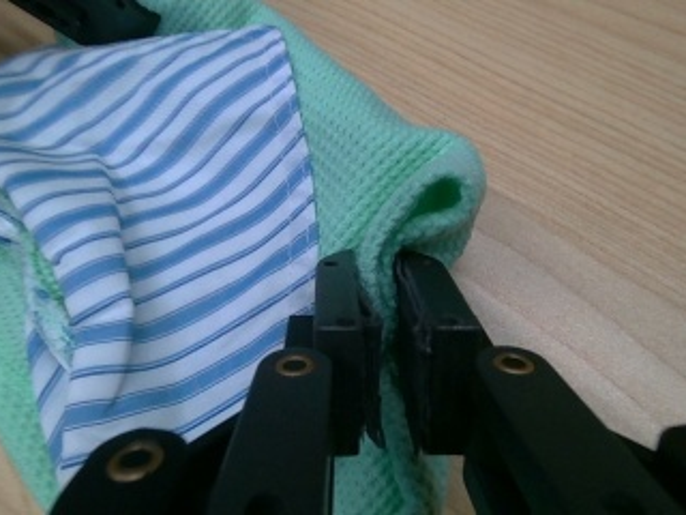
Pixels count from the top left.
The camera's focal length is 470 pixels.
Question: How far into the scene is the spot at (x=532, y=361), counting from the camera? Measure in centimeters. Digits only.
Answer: 6.8

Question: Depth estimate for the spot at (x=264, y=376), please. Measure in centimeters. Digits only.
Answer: 6.4

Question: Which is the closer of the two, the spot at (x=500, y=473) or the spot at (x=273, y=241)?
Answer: spot at (x=500, y=473)

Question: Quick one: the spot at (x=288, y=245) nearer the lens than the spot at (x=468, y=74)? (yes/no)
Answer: Yes.

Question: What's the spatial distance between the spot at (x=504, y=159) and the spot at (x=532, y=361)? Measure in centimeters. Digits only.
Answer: 8.4

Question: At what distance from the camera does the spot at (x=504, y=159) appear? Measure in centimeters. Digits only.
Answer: 13.7

